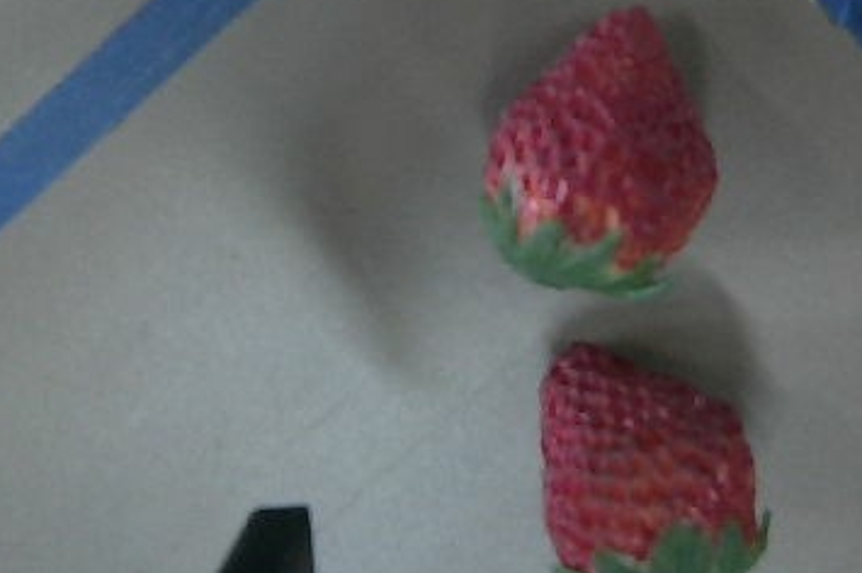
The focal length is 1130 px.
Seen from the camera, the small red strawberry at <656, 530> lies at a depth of 150 millimetres.
